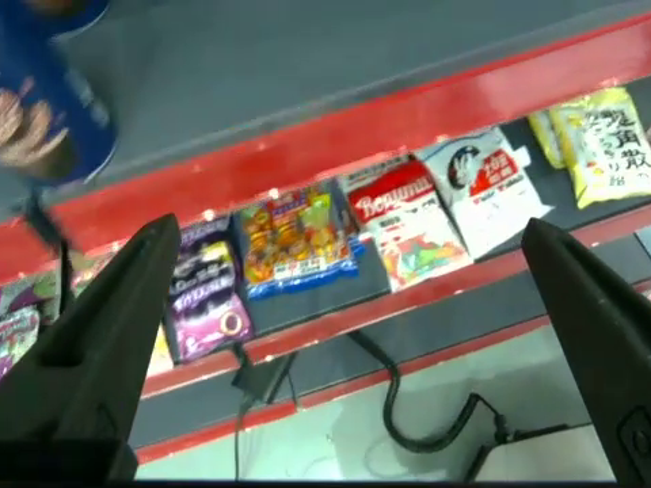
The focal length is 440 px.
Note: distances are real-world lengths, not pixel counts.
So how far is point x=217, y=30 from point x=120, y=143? around 4.1 in
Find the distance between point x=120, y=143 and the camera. around 10.6 in
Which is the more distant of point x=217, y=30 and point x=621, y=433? point x=217, y=30
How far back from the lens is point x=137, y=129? around 10.7 in
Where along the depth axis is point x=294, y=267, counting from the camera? around 25.1 in
